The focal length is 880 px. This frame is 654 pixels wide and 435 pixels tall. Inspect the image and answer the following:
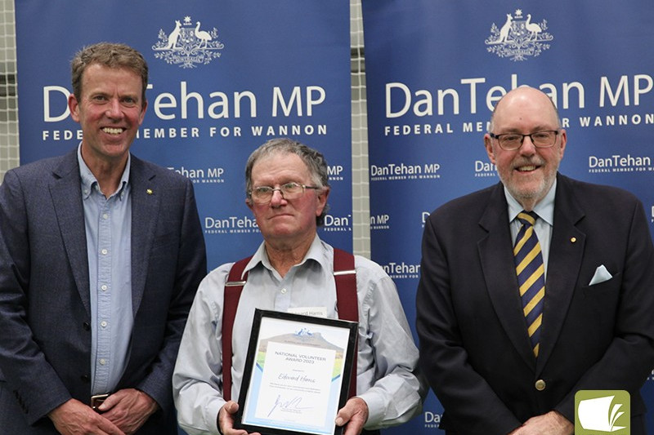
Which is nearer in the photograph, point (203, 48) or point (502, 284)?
point (502, 284)

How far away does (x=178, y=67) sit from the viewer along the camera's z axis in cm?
471

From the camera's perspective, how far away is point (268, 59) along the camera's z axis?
4.64 m

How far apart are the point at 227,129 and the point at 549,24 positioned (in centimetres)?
174

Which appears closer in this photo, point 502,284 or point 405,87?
point 502,284

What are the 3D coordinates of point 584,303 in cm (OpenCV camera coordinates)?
(97, 32, 332)

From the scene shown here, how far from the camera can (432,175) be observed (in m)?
4.54

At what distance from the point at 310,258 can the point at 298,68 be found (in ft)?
4.44

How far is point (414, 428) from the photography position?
4.57 m

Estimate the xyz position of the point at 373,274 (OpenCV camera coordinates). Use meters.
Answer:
(0.19, 0.24, 3.66)

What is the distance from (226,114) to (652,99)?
215 centimetres

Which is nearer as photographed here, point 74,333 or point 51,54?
point 74,333

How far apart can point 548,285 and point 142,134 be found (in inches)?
94.5

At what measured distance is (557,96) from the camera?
14.4 feet

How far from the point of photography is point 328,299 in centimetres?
361

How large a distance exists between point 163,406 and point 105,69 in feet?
4.78

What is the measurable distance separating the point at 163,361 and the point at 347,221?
129 cm

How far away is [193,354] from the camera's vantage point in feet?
11.9

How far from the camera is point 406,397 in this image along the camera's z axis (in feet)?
11.6

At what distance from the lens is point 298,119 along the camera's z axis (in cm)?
462

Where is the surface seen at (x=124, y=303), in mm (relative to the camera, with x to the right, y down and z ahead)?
(-861, 365, 3748)
